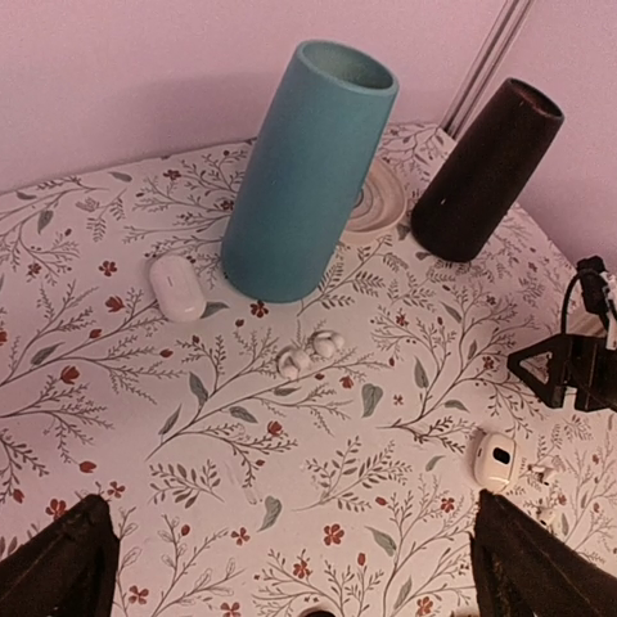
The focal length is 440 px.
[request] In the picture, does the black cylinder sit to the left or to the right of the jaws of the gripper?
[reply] right
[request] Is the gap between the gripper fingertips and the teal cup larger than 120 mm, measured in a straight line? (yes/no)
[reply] yes
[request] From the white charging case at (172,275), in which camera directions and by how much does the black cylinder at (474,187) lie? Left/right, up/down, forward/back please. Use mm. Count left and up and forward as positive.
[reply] [-286, 96, 58]
